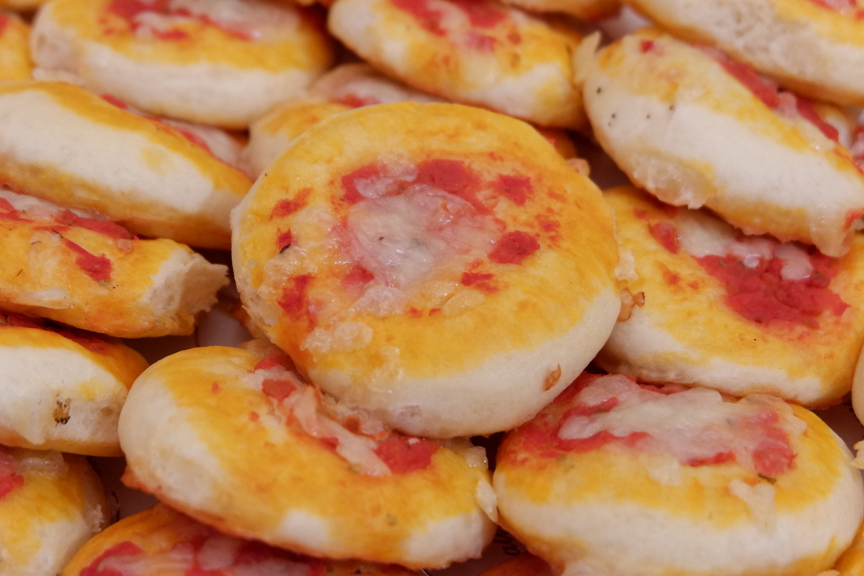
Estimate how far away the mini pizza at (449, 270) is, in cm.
35.7
